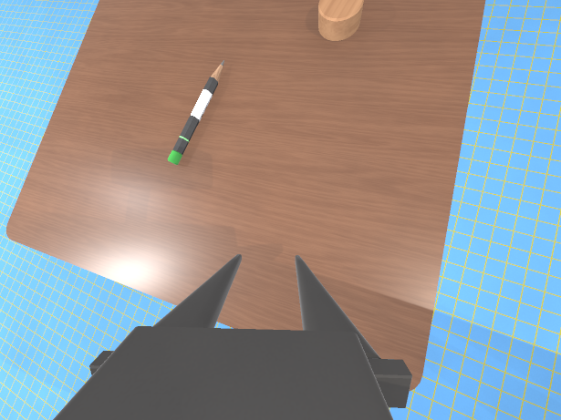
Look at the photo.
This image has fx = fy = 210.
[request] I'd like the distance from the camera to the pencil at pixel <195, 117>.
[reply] around 20.1 cm
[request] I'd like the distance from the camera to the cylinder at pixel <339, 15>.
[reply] around 17.7 cm
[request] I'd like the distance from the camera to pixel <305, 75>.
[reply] around 19.6 cm
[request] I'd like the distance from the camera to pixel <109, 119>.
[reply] around 23.4 cm
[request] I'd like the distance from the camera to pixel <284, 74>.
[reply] around 20.1 cm
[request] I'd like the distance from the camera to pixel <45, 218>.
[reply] around 22.7 cm
